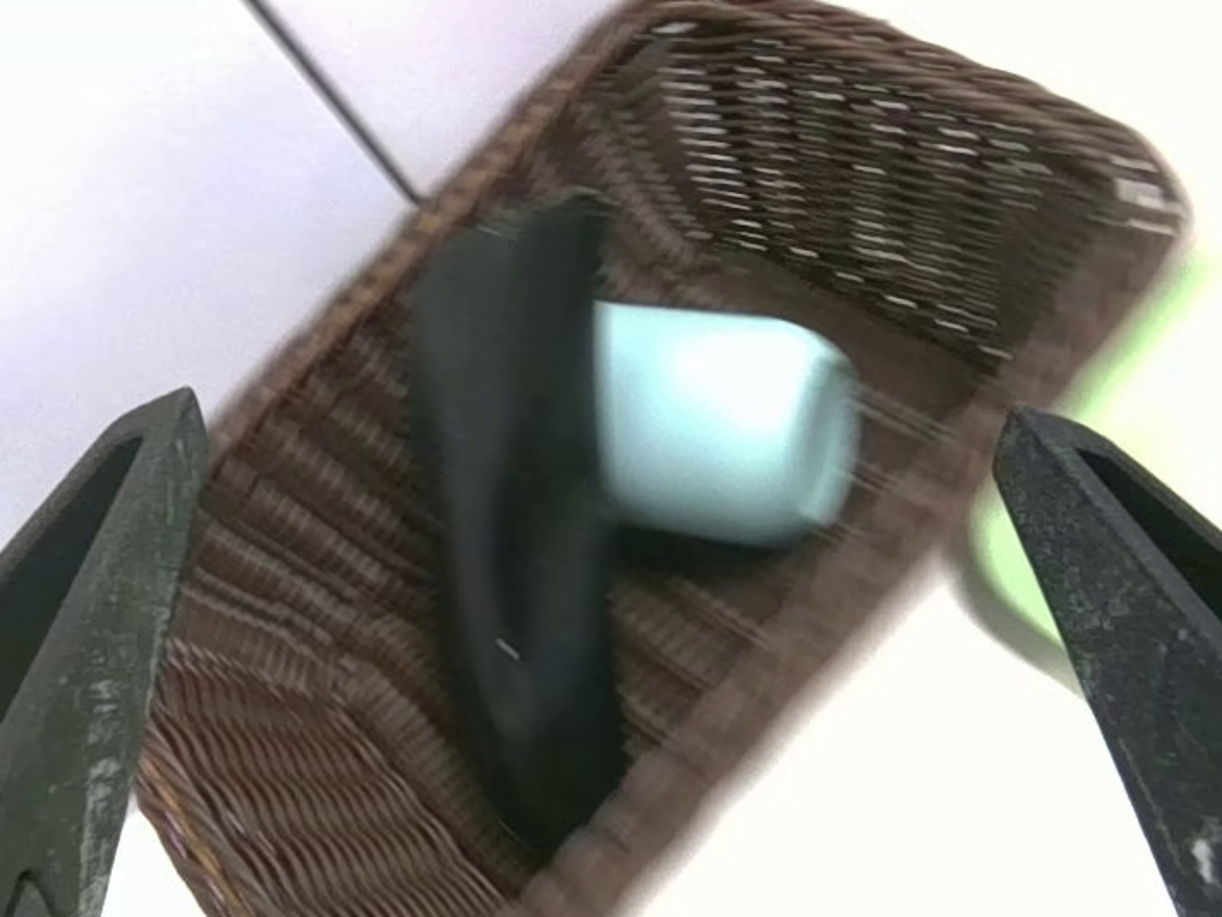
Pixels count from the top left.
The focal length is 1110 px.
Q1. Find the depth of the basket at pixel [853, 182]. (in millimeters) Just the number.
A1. 344

